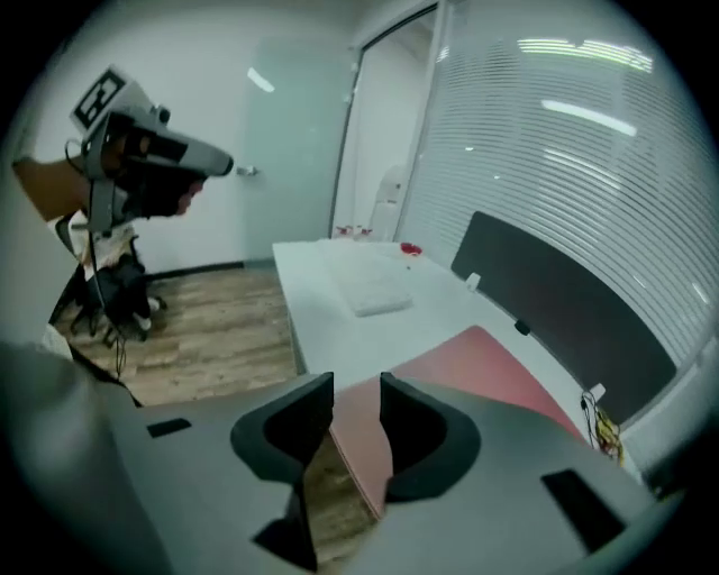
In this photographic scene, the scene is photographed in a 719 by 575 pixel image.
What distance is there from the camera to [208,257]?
1377mm

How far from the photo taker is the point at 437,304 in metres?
0.407

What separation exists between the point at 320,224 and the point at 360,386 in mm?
1587

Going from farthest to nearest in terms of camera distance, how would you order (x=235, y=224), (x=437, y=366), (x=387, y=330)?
(x=235, y=224) → (x=387, y=330) → (x=437, y=366)

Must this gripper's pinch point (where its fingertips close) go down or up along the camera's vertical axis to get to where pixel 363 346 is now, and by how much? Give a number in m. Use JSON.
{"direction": "down", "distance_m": 0.038}

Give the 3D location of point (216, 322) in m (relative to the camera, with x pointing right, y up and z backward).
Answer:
(-1.049, -0.245, -1.015)

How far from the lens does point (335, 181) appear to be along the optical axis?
135.1 centimetres

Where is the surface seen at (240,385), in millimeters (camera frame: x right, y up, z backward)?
(-645, -525, -739)

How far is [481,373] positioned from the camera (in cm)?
25.0

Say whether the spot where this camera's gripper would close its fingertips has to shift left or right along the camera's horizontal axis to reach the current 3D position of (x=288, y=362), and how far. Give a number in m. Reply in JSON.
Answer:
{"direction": "left", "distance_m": 0.425}

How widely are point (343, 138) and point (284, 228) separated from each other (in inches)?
37.67

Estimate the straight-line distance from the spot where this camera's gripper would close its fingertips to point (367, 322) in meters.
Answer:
0.204

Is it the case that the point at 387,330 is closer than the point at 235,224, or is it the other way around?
the point at 387,330

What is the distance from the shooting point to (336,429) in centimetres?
15.4

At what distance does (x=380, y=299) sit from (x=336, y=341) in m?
0.121

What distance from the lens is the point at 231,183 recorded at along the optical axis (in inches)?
43.28

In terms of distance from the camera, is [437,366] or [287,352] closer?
[437,366]

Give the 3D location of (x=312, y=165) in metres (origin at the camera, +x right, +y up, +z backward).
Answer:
(-0.393, 1.050, -1.221)

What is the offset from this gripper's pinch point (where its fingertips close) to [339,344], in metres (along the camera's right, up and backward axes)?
(-0.024, -0.033, -0.151)

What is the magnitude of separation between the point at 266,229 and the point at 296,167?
0.618 meters

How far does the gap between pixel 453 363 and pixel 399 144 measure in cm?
220.2

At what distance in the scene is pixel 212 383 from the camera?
2.258ft

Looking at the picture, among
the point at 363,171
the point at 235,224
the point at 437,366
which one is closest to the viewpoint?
the point at 437,366

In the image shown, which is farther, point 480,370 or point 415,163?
point 415,163

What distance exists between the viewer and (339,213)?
5.505 feet

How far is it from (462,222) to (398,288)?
426 mm

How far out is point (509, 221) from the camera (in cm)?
40.7
